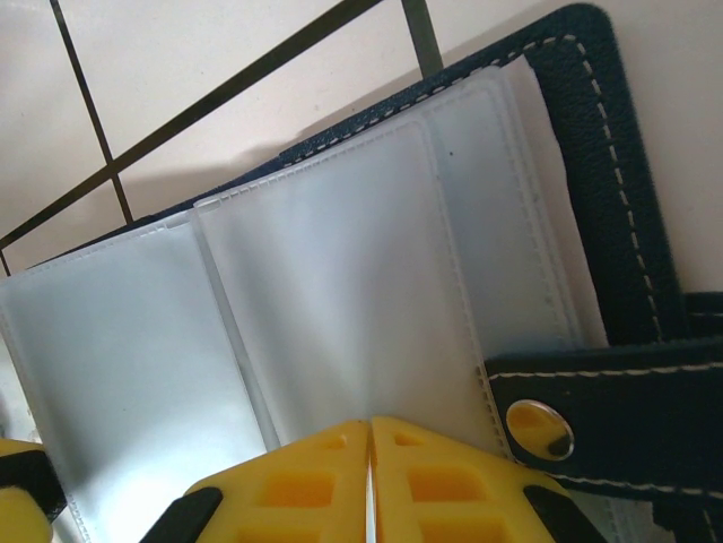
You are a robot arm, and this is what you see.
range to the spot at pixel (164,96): 10.9 centimetres.
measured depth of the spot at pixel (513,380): 6.4 centimetres.
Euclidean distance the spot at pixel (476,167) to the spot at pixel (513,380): 3.1 centimetres.
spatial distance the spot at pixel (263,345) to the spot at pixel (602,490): 6.6 centimetres.
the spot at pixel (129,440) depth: 12.5 centimetres.
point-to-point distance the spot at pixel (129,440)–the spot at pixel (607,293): 12.5 centimetres.
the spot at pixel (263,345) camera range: 9.5 centimetres.
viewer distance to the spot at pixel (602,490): 6.3 centimetres.
